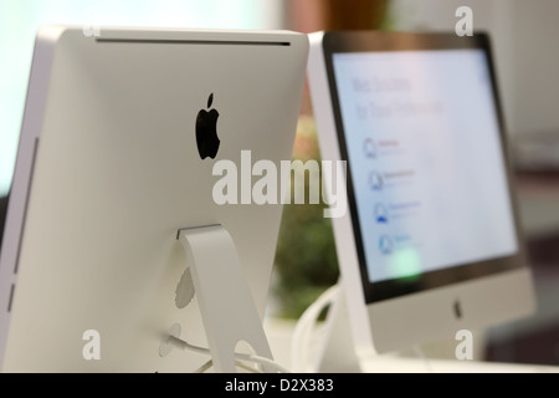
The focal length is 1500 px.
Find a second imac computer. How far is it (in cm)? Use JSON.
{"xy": [420, 184], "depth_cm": 190.8}
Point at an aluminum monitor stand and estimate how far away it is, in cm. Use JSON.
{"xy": [222, 296], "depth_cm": 149.5}
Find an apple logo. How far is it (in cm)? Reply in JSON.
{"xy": [208, 131], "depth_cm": 150.4}
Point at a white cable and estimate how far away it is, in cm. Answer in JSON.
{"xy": [237, 355], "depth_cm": 147.8}
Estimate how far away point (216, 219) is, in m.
1.547
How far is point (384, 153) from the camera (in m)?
1.850
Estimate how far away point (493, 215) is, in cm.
206.9
